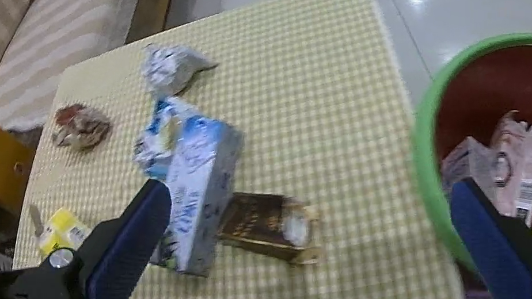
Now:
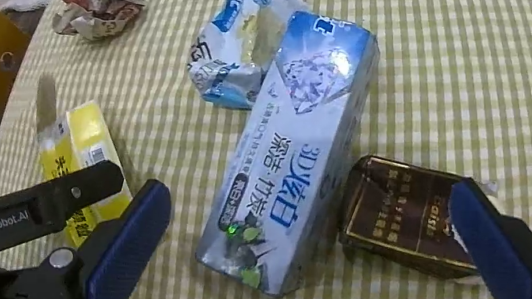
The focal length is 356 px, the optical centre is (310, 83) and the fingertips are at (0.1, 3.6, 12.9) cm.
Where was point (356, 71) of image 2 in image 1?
[217, 146]
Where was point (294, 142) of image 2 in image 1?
[187, 189]
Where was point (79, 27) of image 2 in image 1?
[70, 141]
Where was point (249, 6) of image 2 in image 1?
[165, 117]
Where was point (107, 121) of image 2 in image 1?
[95, 198]
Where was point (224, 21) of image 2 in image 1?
[155, 128]
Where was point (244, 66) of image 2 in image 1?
[164, 153]
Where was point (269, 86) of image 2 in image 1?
[175, 161]
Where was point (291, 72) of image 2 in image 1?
[185, 152]
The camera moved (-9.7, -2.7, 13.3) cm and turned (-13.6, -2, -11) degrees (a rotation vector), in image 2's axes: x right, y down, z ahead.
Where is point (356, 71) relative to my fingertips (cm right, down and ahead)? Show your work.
Same point in image 1: (217, 146)
Lens distortion: small
Corrected for the turn = (217, 146) rotated by (13.6, 2, 11) degrees = (229, 44)
Disparity in x = 229 − 356 = -127 px
Pixels from centre = 229 − 310 = -81 px
Depth = (focal length × move right − pixels from centre × move ahead) / disparity = (356 × (-9.7) − (-81) × 13.3) / (-127) = (-3453.2 − (-1077.3)) / (-127) = -2375.9 / (-127) = 18.7 cm
Right of the camera = (x − centre x) × depth / focal length = (356 − 310) × 18.7 / 356 = 2.4 cm
Down from the camera = (y − centre y) × depth / focal length = (71 − 83) × 18.7 / 356 = -0.6 cm
From the fingertips = (right, down, depth) − fingertips = (2.4, -0.6, 18.7) − (0.1, 3.6, 12.9) = (2.3, -4.2, 5.8) cm
Would the fingertips close on that exact spot? no
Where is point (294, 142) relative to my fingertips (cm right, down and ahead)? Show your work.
Same point in image 1: (187, 189)
Lens distortion: too large to triangulate
Depth ≈ 16.9 cm
Right of the camera = (x − centre x) × depth / focal length = (294 − 310) × 16.9 / 356 = -0.8 cm
Down from the camera = (y − centre y) × depth / focal length = (142 − 83) × 16.9 / 356 = 2.8 cm
From the fingertips = (right, down, depth) − fingertips = (-0.8, 2.8, 16.9) − (0.1, 3.6, 12.9) = (-0.9, -0.8, 4.0) cm
Would the fingertips close on that exact spot? no
